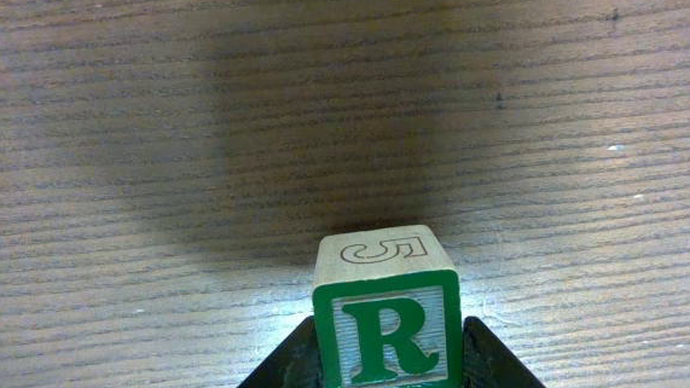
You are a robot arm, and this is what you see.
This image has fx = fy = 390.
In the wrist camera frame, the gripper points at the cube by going up.
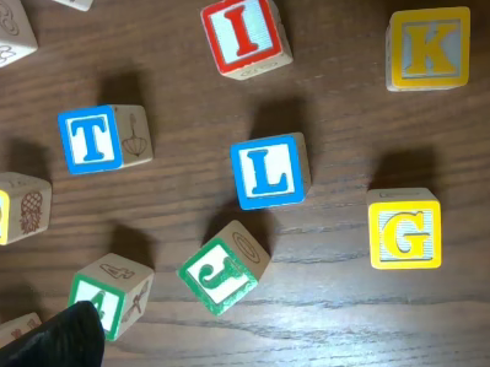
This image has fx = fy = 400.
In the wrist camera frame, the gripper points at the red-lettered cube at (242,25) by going up.
